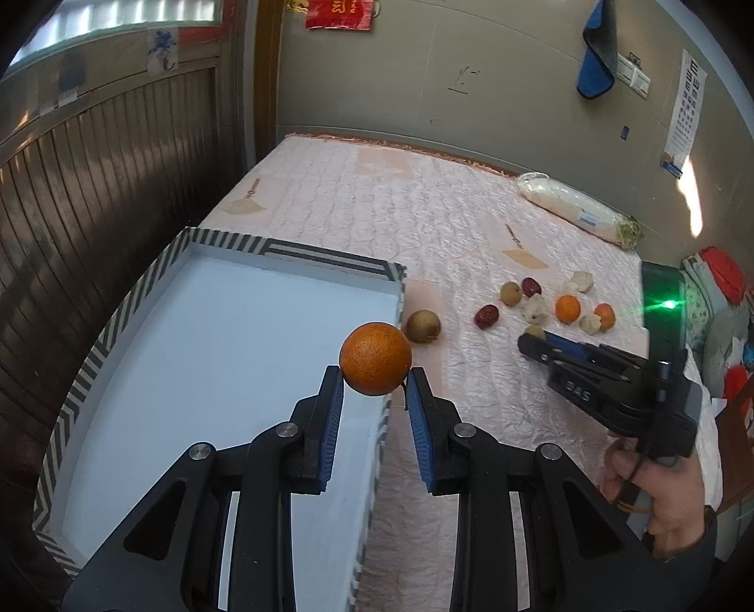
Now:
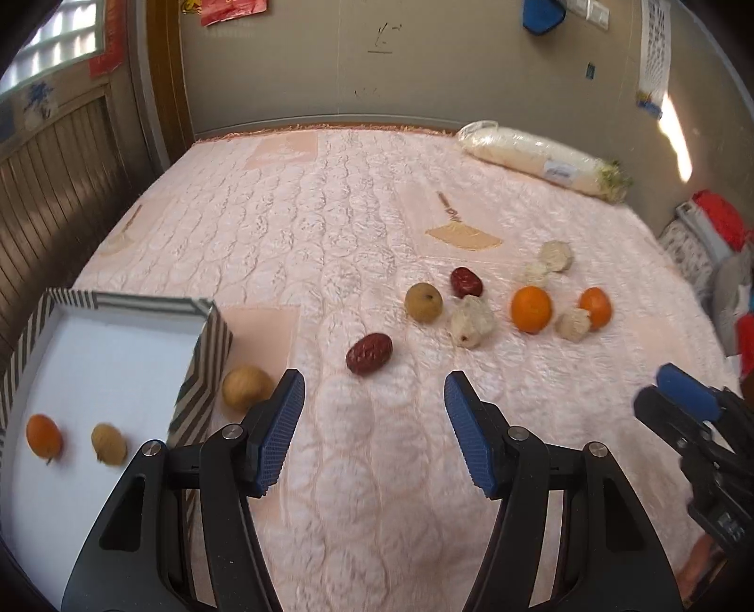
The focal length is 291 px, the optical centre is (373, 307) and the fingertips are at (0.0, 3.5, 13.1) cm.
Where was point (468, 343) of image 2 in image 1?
[535, 321]
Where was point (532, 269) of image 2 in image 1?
[569, 285]
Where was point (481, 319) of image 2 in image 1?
[543, 308]
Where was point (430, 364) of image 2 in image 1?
[515, 328]
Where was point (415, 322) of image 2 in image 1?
[504, 305]
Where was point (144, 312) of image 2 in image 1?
[327, 265]
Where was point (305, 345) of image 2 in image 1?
[446, 307]
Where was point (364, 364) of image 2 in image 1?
[487, 321]
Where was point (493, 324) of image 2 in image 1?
[548, 312]
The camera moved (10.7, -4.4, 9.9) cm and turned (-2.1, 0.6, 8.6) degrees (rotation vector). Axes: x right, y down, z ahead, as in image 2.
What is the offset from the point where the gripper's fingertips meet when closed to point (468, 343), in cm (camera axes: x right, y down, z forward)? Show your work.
Match in image 1: (535, 321)
Lens distortion: too large to triangulate
Estimated depth: about 17.3 cm
Right of the camera: about 5.9 cm
Down from the camera: about 2.2 cm
Offset = (right, down, depth) - fingertips = (5.9, 2.2, 17.3) - (0.0, 3.5, 13.1) = (5.9, -1.3, 4.2) cm
Would closing now pinch that exact spot? no
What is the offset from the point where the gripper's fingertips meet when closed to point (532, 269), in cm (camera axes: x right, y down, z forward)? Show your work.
Match in image 1: (569, 285)
Lens distortion: too large to triangulate
Estimated depth: about 20.0 cm
Right of the camera: about 12.4 cm
Down from the camera: about -3.0 cm
Offset = (right, down, depth) - fingertips = (12.4, -3.0, 20.0) - (0.0, 3.5, 13.1) = (12.4, -6.5, 6.9) cm
Would closing now pinch that exact spot? no
